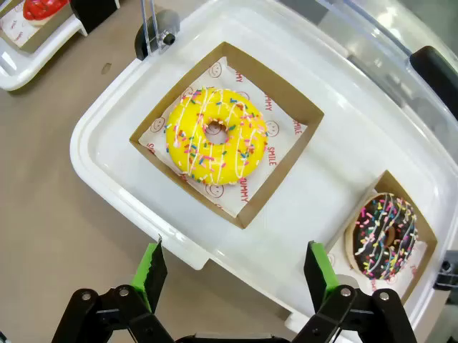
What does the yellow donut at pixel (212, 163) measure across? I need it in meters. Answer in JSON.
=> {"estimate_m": 0.09}
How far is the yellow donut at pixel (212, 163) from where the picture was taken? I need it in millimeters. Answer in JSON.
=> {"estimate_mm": 218}
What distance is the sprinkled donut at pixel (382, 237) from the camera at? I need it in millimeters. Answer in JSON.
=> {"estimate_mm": 224}
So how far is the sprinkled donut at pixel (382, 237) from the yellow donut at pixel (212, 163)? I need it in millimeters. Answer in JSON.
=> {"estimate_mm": 183}
